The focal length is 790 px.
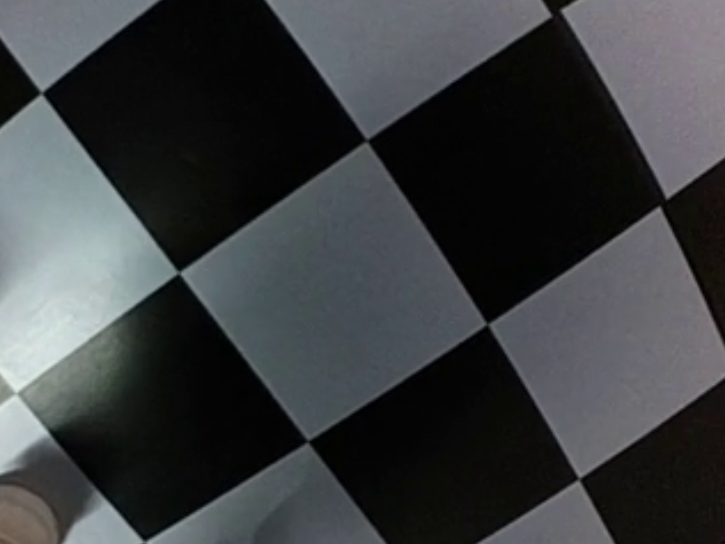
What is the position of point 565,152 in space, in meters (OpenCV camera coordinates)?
(0.029, -0.017, 0.109)

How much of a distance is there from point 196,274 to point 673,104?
0.240ft

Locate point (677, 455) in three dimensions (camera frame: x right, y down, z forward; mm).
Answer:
(53, 29, 123)

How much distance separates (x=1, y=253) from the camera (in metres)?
0.103

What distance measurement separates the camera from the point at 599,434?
0.120 m

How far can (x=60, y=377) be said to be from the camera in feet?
0.355

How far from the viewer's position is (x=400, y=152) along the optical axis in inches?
4.19

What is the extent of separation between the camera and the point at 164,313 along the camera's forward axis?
0.354 ft

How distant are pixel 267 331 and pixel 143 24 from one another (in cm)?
4.6

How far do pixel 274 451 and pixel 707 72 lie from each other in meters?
0.086

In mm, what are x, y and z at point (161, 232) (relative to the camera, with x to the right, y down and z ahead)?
(-27, -6, 105)

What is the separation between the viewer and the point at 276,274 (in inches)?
4.27

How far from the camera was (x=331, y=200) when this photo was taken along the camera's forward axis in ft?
0.351

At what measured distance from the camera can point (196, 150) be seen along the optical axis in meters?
0.103

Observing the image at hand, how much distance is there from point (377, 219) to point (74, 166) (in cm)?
4.2

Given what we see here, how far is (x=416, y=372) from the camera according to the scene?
0.114 m

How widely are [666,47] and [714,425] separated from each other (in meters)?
0.061
